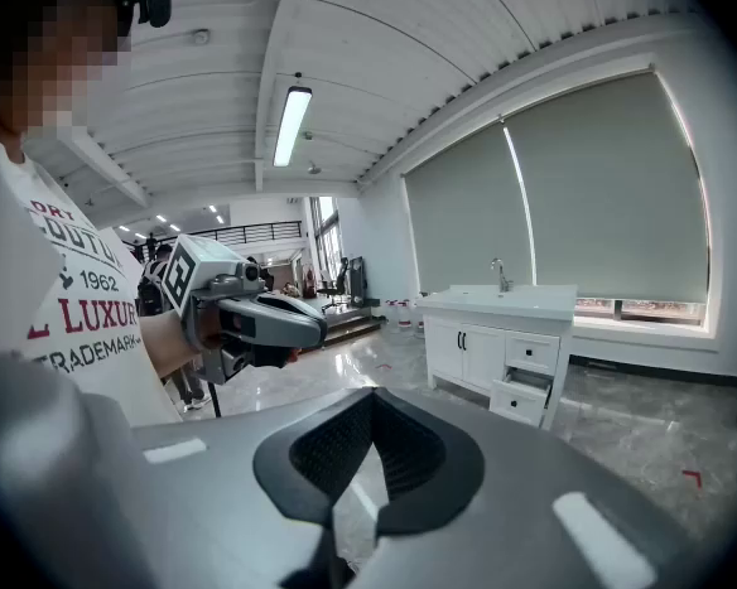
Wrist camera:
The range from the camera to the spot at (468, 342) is 1.17 m.
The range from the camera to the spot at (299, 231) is 4.97 m.
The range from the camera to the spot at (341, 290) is 4.33 m.
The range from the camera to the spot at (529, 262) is 1.67 m.
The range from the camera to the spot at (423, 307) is 1.48 m.
